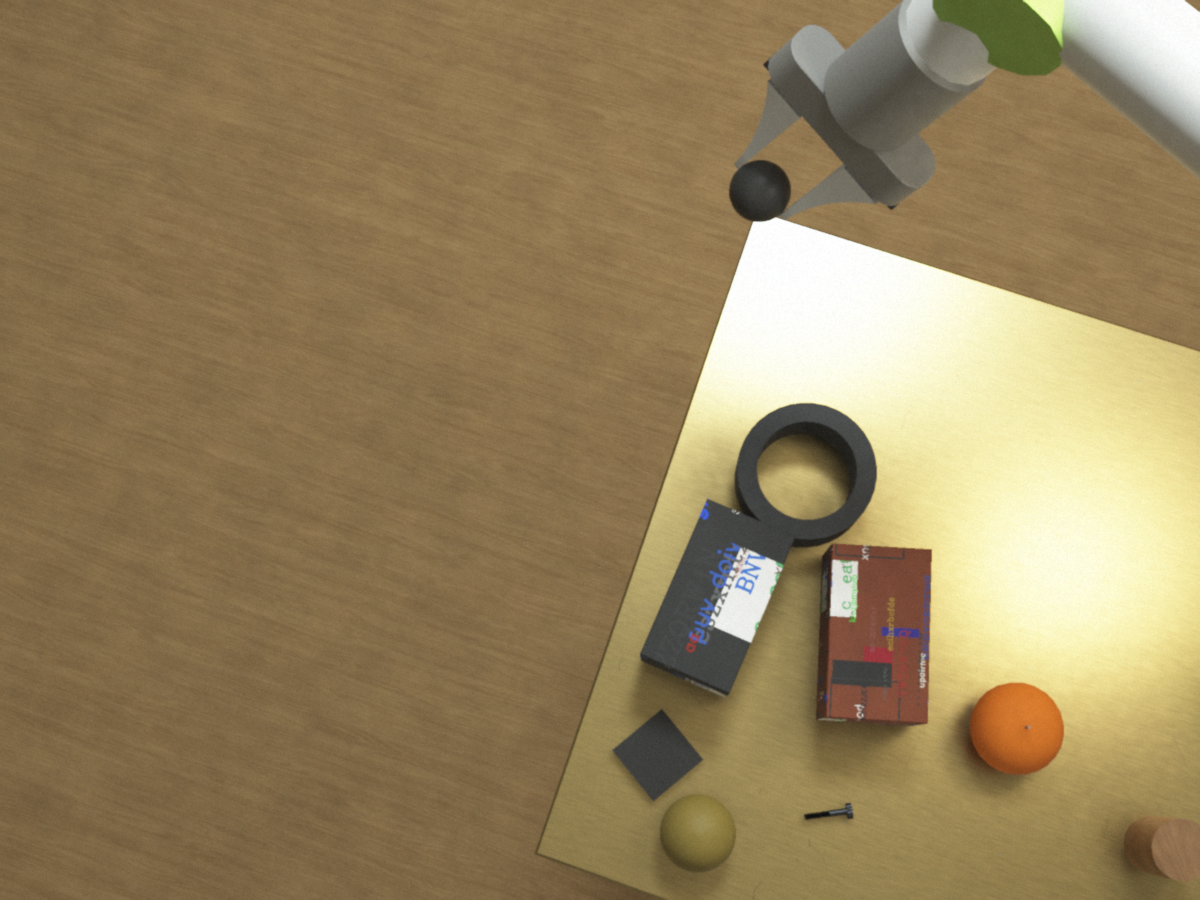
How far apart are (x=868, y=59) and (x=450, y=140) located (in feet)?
4.885

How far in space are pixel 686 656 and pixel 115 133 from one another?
1526mm

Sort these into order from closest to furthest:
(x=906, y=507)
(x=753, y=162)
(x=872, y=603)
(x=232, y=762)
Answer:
(x=753, y=162)
(x=872, y=603)
(x=906, y=507)
(x=232, y=762)

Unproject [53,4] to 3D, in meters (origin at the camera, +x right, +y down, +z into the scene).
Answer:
(-0.811, -0.661, 2.381)

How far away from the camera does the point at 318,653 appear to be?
2.183 meters

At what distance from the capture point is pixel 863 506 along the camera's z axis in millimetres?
1215

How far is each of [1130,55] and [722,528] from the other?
1.674ft

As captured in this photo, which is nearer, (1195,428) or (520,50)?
(1195,428)

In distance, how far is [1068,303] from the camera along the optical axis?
2.237 metres

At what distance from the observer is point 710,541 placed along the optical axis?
3.889ft

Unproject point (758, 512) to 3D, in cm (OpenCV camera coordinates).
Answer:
(12.0, 4.7, 121.7)

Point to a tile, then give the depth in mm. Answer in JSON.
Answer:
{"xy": [657, 755], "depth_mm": 1224}

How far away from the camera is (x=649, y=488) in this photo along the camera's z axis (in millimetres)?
2209

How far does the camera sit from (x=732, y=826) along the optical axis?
46.52 inches

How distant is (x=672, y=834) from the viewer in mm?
1173

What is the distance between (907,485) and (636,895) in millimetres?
1027

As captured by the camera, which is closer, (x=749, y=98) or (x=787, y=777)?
(x=787, y=777)

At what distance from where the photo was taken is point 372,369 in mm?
2256
